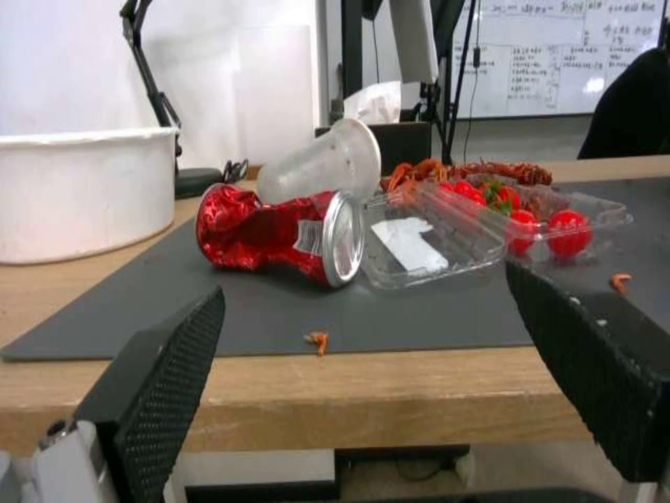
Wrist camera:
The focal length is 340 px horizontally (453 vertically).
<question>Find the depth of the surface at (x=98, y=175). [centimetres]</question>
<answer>Approximately 32.9 centimeters.</answer>
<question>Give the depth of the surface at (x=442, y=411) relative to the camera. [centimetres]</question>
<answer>15.3 centimeters.</answer>
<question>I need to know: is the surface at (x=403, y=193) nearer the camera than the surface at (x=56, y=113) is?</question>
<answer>Yes.</answer>
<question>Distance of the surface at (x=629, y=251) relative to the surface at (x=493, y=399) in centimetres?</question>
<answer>That's roughly 22.8 centimeters.</answer>
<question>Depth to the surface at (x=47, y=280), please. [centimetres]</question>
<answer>The depth is 30.2 centimeters.</answer>
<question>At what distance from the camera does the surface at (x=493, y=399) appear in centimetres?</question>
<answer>Approximately 15.1 centimeters.</answer>
